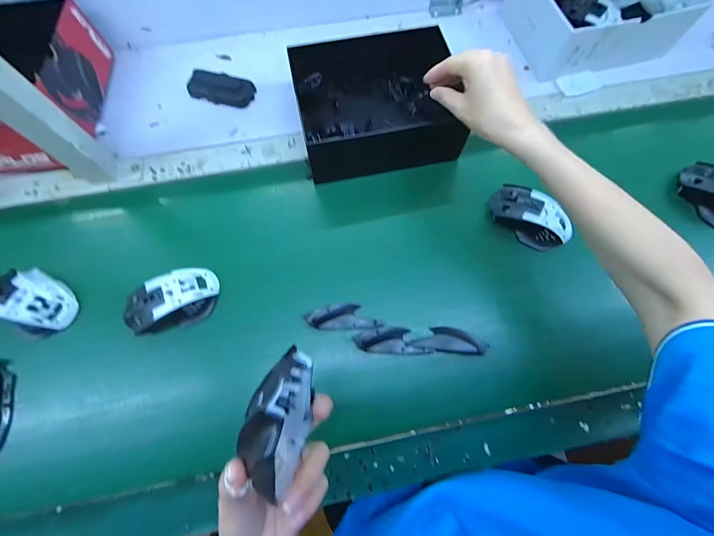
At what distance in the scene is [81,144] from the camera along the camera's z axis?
41.5 centimetres

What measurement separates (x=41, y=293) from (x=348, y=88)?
20.54 inches

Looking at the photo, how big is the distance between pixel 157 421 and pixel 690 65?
1.006m

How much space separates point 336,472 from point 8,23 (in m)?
0.735

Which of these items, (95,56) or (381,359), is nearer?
(381,359)

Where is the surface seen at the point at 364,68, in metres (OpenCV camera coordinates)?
(0.011, -0.322, 0.512)

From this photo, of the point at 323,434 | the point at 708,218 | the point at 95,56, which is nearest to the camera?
the point at 323,434

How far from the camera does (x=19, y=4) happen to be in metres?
0.453

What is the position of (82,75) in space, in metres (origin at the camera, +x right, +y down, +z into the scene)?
(-0.412, -0.289, 0.476)

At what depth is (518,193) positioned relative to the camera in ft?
1.449

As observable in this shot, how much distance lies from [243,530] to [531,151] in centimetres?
40.6

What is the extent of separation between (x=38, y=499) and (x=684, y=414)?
2.103 feet

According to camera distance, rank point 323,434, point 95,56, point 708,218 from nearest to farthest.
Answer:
point 323,434 < point 708,218 < point 95,56

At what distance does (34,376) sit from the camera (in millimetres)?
401

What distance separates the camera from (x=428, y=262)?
1.668 ft

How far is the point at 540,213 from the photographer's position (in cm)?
42.4

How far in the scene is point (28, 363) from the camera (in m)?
0.407

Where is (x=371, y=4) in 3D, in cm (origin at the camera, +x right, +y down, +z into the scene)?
(2.7, -48.8, 58.7)

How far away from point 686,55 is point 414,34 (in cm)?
50.0

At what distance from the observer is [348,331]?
0.409m

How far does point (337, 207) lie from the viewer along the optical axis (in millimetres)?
505

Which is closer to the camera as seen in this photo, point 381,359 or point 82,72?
point 381,359
